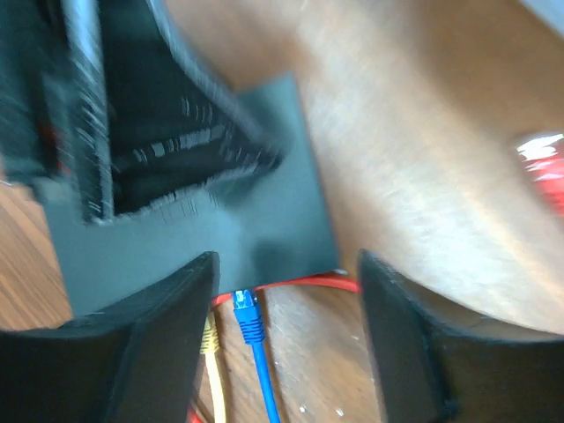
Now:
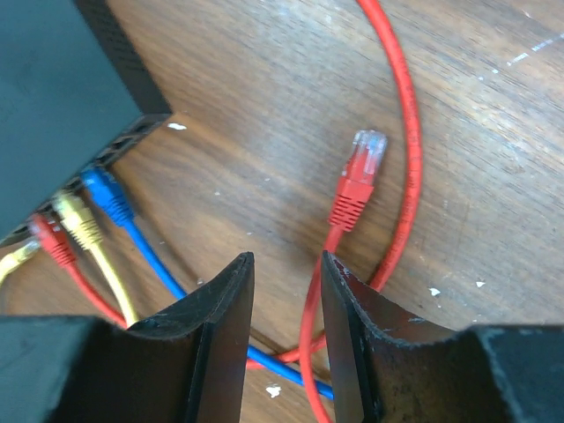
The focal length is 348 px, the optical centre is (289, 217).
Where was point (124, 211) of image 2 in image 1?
[261, 334]
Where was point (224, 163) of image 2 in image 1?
hidden
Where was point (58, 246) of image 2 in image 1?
hidden
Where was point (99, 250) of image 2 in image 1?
[213, 358]
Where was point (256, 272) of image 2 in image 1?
[365, 416]
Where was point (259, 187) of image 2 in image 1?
hidden
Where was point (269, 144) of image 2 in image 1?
hidden
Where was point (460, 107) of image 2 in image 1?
out of view
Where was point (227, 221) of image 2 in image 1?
[354, 364]
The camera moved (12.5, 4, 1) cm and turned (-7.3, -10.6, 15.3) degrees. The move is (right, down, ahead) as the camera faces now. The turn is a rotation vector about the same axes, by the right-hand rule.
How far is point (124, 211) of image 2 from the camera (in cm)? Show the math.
In image 1: (261, 334)
Lens distortion: small
Without the rotation = (261, 334) rotated by (7.3, 10.6, -15.3) degrees = (350, 282)
Disparity in x = 350 - 124 = 226 px
Pixels from centre = 350 - 289 = 61 px
Depth = (focal length * move right - pixels from centre * move ahead) / disparity = (348 * 12.5 - 61 * 1) / 226 = (4350 - 61) / 226 = 4289 / 226 = 19.0 cm
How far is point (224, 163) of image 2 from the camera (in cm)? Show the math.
In image 1: hidden, so can't triangulate
Depth by eye ~ 17.8 cm
